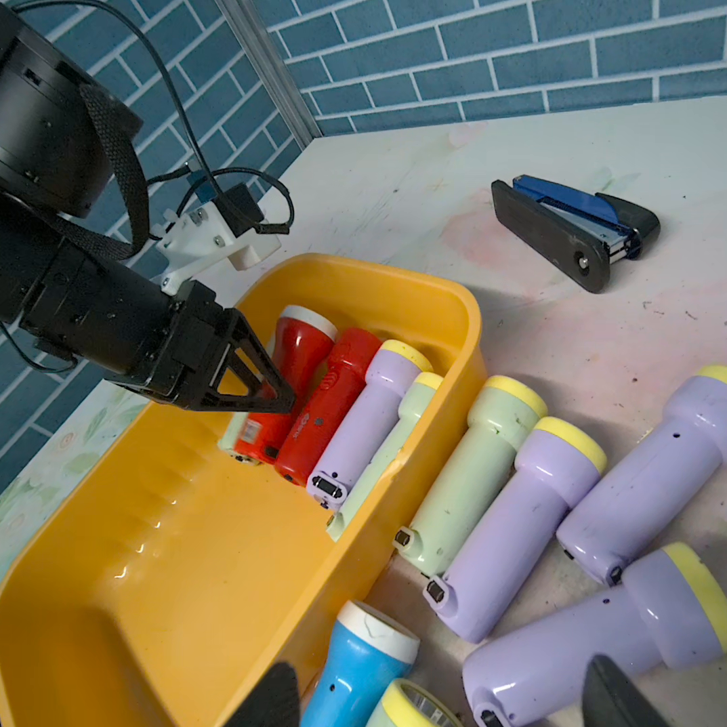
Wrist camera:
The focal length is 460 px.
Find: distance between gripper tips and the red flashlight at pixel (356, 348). 11.3 in.
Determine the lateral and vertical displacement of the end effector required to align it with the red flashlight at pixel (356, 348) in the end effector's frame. Left 2.3 in, then down 1.1 in.
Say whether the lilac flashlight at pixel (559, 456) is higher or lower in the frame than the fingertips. Higher.
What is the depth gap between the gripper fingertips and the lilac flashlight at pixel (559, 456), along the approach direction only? 6.0 in.
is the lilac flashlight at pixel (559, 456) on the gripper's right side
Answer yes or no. Yes.
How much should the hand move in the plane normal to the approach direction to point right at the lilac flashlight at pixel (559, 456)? Right 2.8 in, then down 1.7 in.
